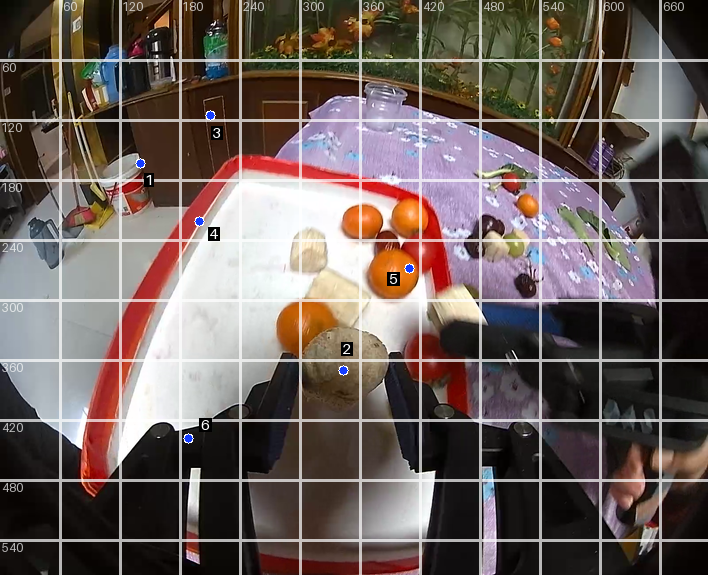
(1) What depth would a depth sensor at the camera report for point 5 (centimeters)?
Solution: 18.8
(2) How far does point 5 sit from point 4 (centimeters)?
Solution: 16.8
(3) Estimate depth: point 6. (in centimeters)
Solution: 6.4
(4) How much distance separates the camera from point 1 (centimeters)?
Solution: 116.1
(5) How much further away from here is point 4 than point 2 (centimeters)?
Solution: 9.0
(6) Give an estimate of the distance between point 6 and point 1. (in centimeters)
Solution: 176.5
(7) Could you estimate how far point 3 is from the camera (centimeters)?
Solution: 102.4
